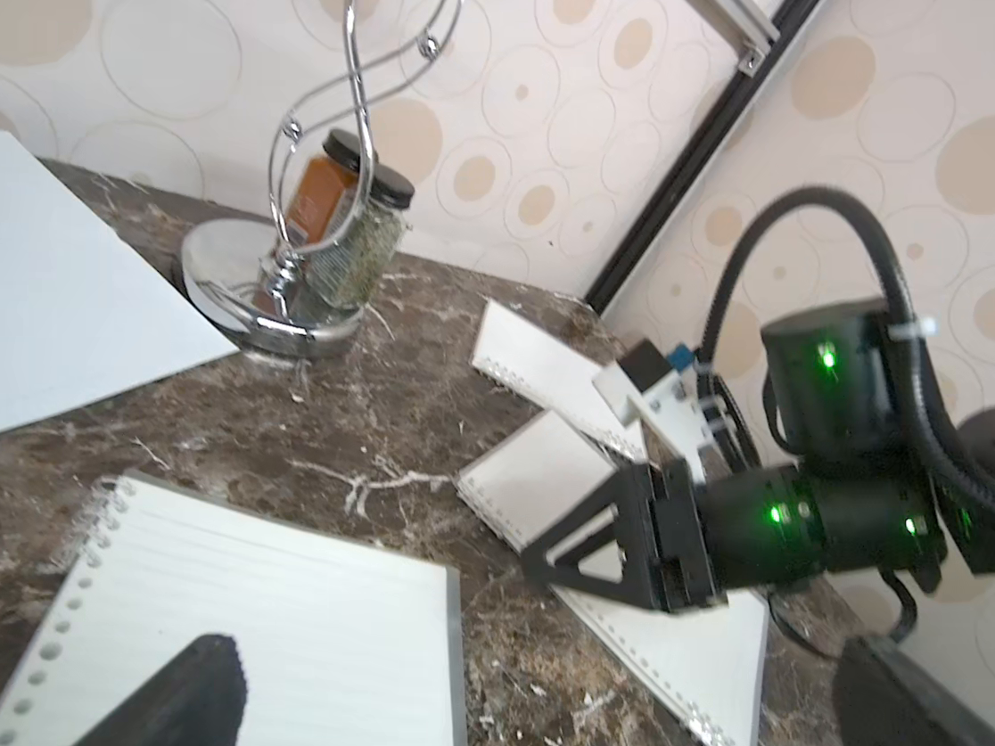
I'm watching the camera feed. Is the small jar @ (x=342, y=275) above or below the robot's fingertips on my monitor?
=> In the image, the small jar @ (x=342, y=275) is above the robot's fingertips.
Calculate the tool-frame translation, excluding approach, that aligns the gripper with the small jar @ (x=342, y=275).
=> Move 14.9 cm to the left and 8.8 cm down.
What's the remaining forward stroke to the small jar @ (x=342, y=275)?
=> Around 37.1 cm to go.
